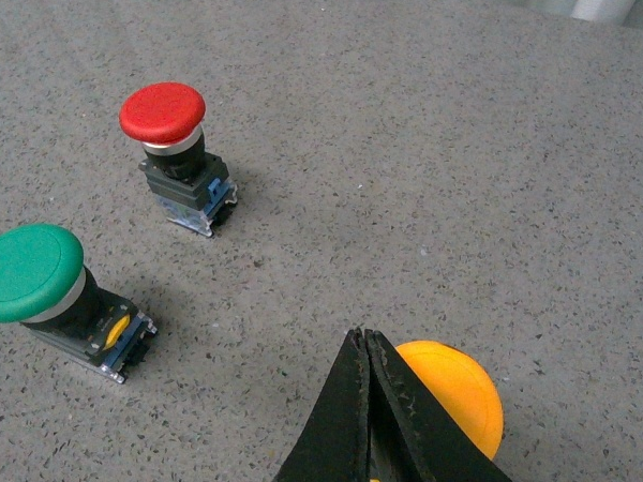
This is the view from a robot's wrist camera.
which of point (528, 365) and the yellow button at (454, 396) does the camera see from farther away
Reply in plain English.
Answer:
It would be point (528, 365).
What depth does the camera see point (78, 342) at? Reply in plain English.
Answer:
Maybe 0.161 m.
Which is farther from the spot the photo was taken from, point (174, 255) or point (513, 146)? Reply in plain English.
Answer:
Point (513, 146), it's more distant.
Could you estimate how far point (154, 178) is from the camera? Reply in plain English.
Answer:
Approximately 0.209 m.
